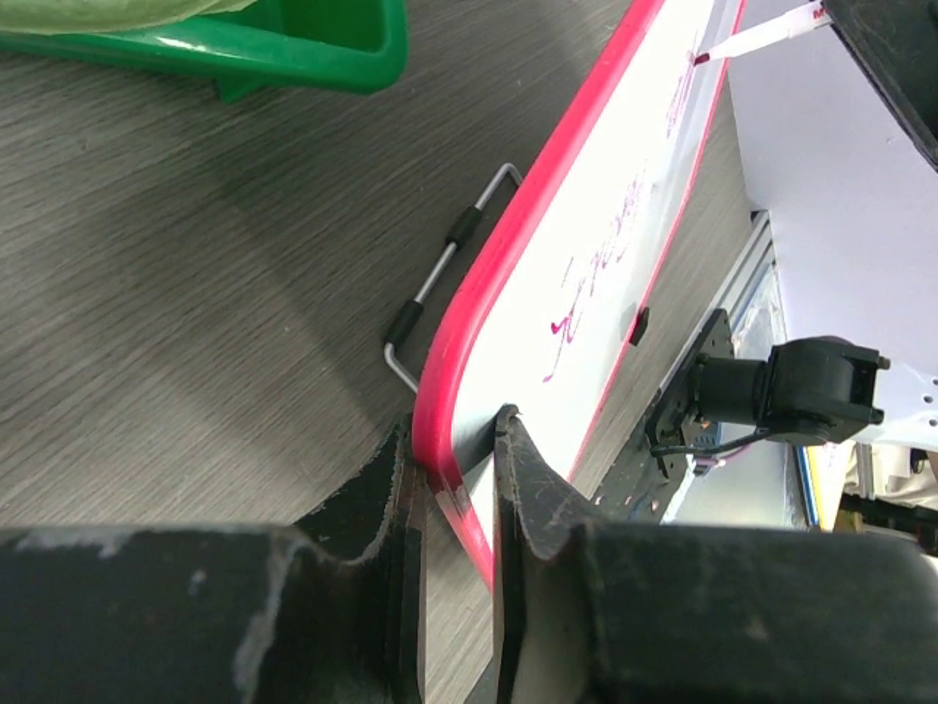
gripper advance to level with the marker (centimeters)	16.1
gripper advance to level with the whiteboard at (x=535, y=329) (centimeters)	1.9
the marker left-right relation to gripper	right
